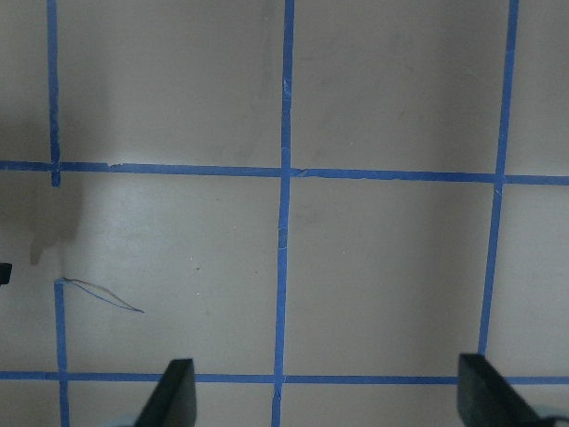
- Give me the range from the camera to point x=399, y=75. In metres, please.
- 0.458 metres
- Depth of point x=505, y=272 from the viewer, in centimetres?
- 49.3 centimetres
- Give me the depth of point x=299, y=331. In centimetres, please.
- 49.8 centimetres
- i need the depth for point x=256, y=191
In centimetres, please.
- 47.3 centimetres
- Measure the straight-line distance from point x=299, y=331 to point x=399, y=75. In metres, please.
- 0.303 metres
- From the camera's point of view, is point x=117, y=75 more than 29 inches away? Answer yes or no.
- no
